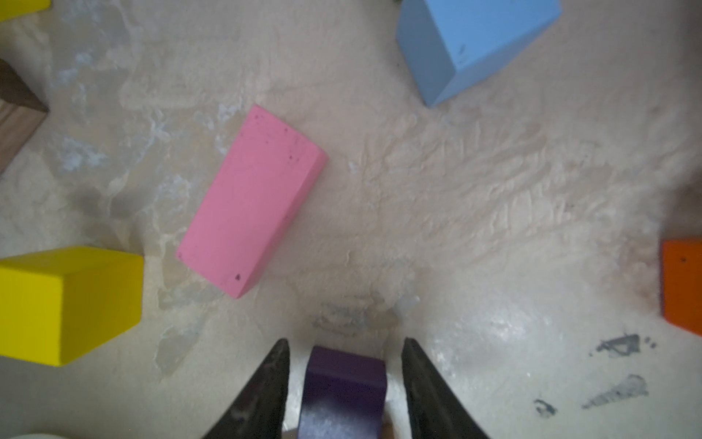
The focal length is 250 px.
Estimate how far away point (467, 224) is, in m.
0.099
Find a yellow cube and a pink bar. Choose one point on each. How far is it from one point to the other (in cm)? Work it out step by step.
Yellow cube: at (69, 291), depth ≈ 8.2 cm
Pink bar: at (274, 162), depth ≈ 8.7 cm
Difference across the image ≈ 7.9 cm
Depth difference = 8.7 - 8.2 = 0.5 cm
Straight-line distance = sqrt(difference across the image^2 + depth difference^2) = sqrt(7.9^2 + 0.5^2) = 7.9 cm
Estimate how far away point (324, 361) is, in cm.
9.5
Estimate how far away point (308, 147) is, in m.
0.086
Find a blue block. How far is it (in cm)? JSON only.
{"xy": [459, 38], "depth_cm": 6.7}
